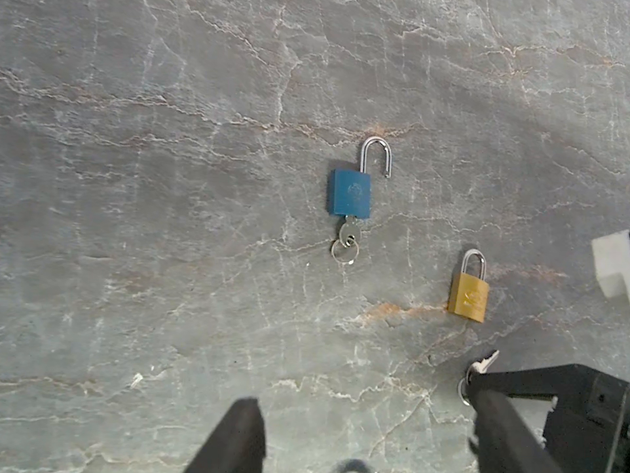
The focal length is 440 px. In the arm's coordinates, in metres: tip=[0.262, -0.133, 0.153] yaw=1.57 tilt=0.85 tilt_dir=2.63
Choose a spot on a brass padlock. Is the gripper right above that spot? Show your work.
Brass padlock: pixel (469, 289)
Spot straight below the gripper: (215, 354)
Gap right in the image ≈ 0.152 m
Gap up in the image ≈ 0.028 m
Image right, in the arm's axes = (cos(yaw), sin(yaw)) = (cos(1.57), sin(1.57)) = (0.001, 1.000)
Image up, in the arm's axes = (-sin(yaw), cos(yaw)) = (-1.000, 0.001)
Move = gap right * image right + gap up * image up = 0.152 * (0.001, 1.000) + 0.028 * (-1.000, 0.001) = (-0.028, 0.152) m
New position = tip + move = (0.262, -0.133) + (-0.028, 0.152) = (0.234, 0.019) m
Distance to move = sqrt((-0.028)^2 + 0.152^2) = 0.155 m
Lined up (within 0.02 m)? 0.155 >= 0.02, so no
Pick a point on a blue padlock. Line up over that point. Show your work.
Blue padlock: pixel (351, 183)
Spot straight below the gripper: (215, 354)
Gap right in the image ≈ 0.067 m
Gap up in the image ≈ 0.084 m
Image right, in the arm's axes = (cos(yaw), sin(yaw)) = (cos(1.57), sin(1.57)) = (0.001, 1.000)
Image up, in the arm's axes = (-sin(yaw), cos(yaw)) = (-1.000, 0.001)
Move = gap right * image right + gap up * image up = 0.067 * (0.001, 1.000) + 0.084 * (-1.000, 0.001) = (-0.084, 0.067) m
New position = tip + move = (0.262, -0.133) + (-0.084, 0.067) = (0.178, -0.066) m
Distance to move = sqrt((-0.084)^2 + 0.067^2) = 0.107 m
Lined up to begin with (within 0.02 m)? 0.107 >= 0.02, so no
